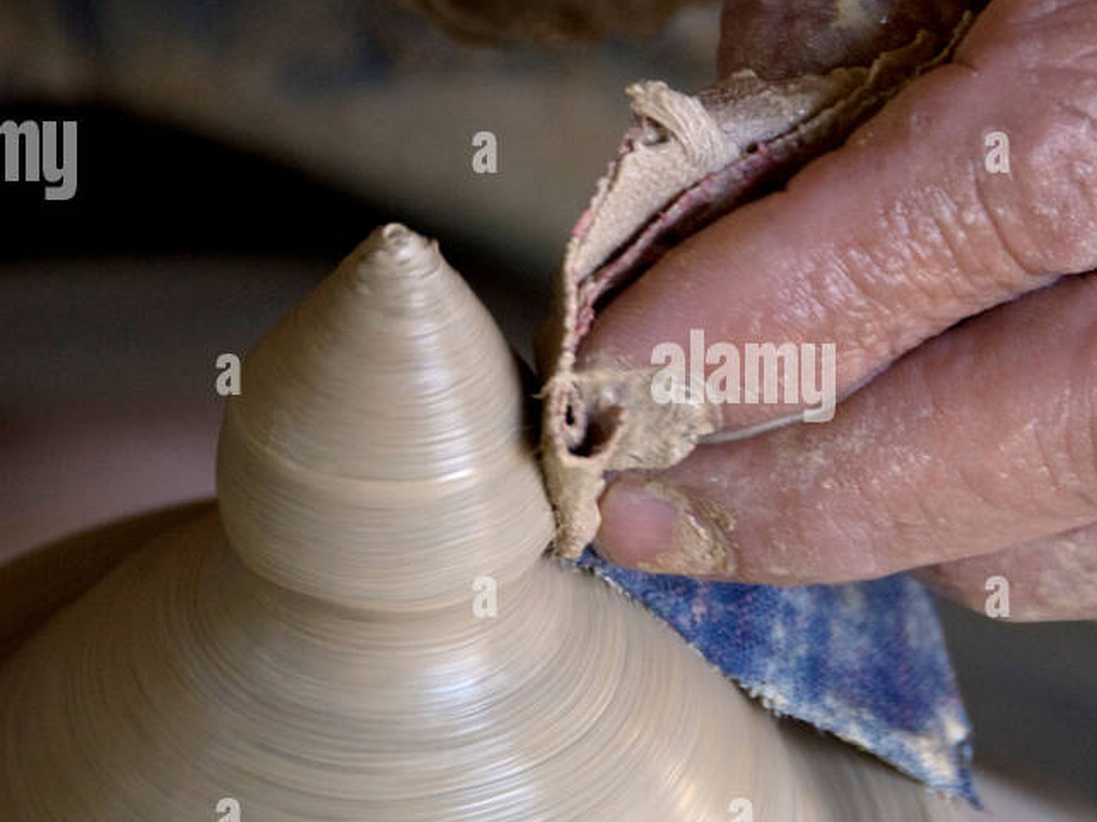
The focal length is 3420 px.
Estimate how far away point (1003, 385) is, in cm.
34.7
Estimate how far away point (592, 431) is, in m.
0.33
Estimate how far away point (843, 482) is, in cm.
34.6
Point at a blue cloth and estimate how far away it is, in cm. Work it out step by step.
Position in the image: (827, 658)
Endpoints: (590, 549), (969, 725)
Span in pixels = √((969 - 590)² + (725 - 549)²) = 418 px
True span ≈ 4.6 cm
Depth = focal length · true span / span in pixels = 3420 · 4.6 / 418 = 37.6 cm
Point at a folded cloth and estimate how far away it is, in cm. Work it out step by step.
Position in the image: (621, 429)
Endpoints: (650, 86), (821, 728)
Span in pixels = √((821 - 650)² + (728 - 86)²) = 664 px
True span ≈ 6.5 cm
Depth = focal length · true span / span in pixels = 3420 · 6.5 / 664 = 33.5 cm
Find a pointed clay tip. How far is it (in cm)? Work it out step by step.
Position in the image: (383, 438)
Endpoints: (378, 604), (393, 224)
Span in pixels = √((393 - 378)² + (604 - 224)²) = 380 px
True span ≈ 3.5 cm
Depth = focal length · true span / span in pixels = 3420 · 3.5 / 380 = 31.5 cm
